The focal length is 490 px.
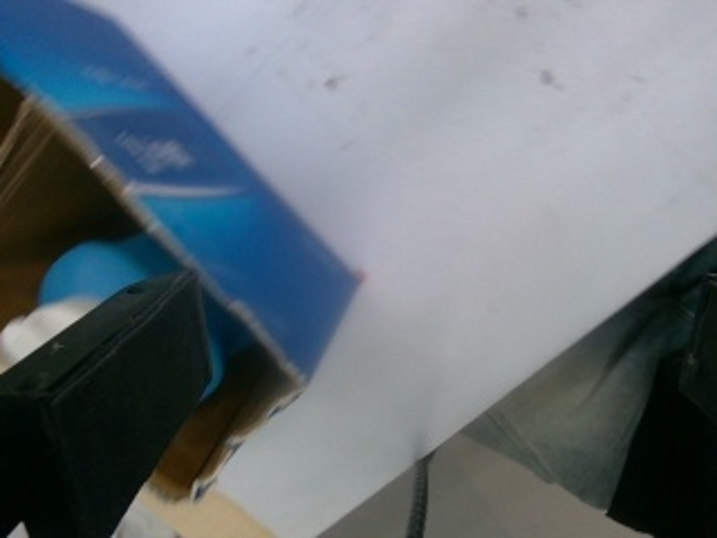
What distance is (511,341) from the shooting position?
1.181 feet

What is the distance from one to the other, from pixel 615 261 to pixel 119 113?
0.320 m

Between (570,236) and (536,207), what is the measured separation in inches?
1.28

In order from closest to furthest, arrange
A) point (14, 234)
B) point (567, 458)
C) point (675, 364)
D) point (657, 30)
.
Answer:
point (14, 234), point (657, 30), point (675, 364), point (567, 458)

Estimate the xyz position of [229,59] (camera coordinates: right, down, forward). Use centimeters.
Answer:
(-8.6, -14.1, 33.5)

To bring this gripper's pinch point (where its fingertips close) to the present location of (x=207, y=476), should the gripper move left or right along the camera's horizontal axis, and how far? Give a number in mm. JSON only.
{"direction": "left", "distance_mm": 87}

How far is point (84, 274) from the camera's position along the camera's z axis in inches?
8.21

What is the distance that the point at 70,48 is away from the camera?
0.808 feet

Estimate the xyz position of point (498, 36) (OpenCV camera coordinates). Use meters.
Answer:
(0.092, -0.151, 0.310)

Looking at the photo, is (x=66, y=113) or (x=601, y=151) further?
(x=601, y=151)

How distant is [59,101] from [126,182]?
4.1 cm

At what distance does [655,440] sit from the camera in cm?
45.2

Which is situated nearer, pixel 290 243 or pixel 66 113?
pixel 66 113

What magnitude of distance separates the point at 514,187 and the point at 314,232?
145 millimetres

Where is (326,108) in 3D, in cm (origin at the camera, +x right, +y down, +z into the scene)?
(-2.1, -10.9, 33.5)

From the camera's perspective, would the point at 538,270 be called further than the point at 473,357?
No

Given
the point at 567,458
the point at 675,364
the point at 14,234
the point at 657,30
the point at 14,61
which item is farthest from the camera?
the point at 567,458

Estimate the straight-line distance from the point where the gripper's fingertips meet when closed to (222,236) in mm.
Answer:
148

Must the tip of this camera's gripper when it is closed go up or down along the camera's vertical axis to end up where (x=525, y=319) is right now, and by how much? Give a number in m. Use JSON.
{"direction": "down", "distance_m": 0.030}

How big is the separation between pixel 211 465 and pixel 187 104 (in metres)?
0.229

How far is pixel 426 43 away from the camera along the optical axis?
1.038 feet

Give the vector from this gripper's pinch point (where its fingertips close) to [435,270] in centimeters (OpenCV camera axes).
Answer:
(3.8, -0.7, 24.1)

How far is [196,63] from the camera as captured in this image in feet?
1.111

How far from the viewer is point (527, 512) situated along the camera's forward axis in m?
1.181

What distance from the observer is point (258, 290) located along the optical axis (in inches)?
8.81

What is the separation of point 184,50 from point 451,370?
297 millimetres

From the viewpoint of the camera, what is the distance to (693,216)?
321mm
